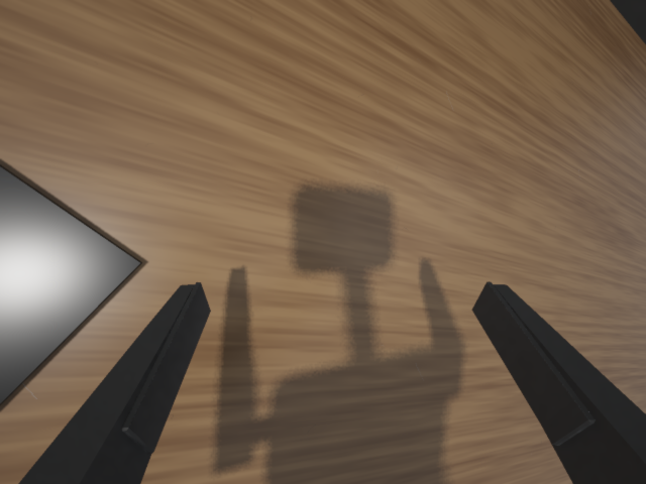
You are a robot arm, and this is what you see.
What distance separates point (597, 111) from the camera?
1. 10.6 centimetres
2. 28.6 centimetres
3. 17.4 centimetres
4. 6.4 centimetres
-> 2
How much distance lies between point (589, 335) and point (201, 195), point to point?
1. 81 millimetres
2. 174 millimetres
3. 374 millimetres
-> 3
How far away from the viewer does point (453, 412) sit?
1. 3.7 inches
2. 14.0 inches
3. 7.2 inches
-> 3
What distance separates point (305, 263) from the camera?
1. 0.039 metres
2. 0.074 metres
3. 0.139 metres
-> 3
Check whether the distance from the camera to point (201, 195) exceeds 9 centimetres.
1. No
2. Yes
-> 2
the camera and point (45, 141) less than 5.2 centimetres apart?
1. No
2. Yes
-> 1
